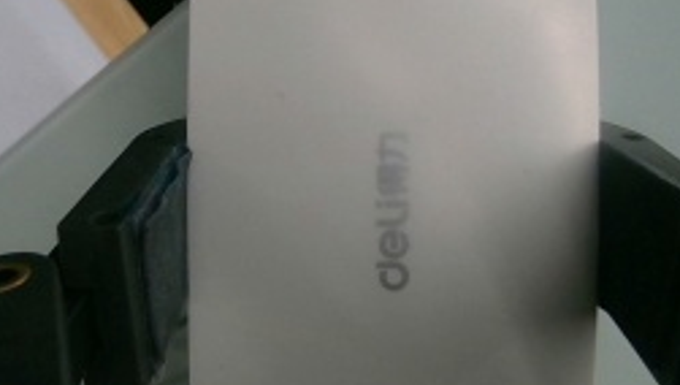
[request] Estimate the distance between the camera and the spot at pixel <478, 1>.
A: 8 cm B: 5 cm
[reply] A: 8 cm
[request] The spot at pixel <472, 82> vs the spot at pixel <1, 291>: is the first one farther from the camera?
A: No B: Yes
[reply] B: Yes
[request] Estimate how far from the lens the white eraser @ <394, 131> is.
A: 8 cm B: 18 cm C: 40 cm D: 88 cm
[reply] A: 8 cm
[request] Depth to the spot at pixel <41, 201>, please.
A: 24 cm B: 11 cm
[reply] B: 11 cm
[request] what depth is the spot at pixel <402, 120> at
A: 8 cm B: 3 cm C: 5 cm D: 2 cm
[reply] A: 8 cm
